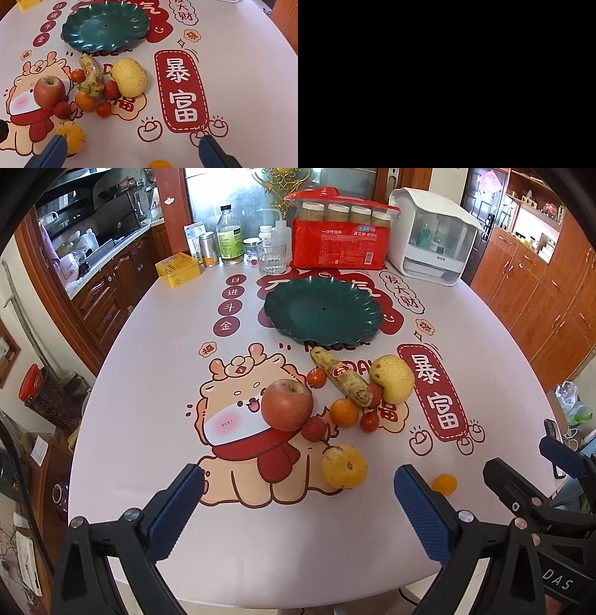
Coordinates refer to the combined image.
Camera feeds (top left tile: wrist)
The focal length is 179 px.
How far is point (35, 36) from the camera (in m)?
0.482
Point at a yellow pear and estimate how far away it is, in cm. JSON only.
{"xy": [130, 77], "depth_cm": 30.4}
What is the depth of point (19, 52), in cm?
44.5
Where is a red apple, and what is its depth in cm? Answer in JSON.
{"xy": [49, 91], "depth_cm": 30.2}
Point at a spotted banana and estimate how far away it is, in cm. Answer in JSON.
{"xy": [91, 78], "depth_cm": 30.8}
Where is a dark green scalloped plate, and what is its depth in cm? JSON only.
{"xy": [105, 28], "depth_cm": 47.0}
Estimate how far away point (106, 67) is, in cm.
39.7
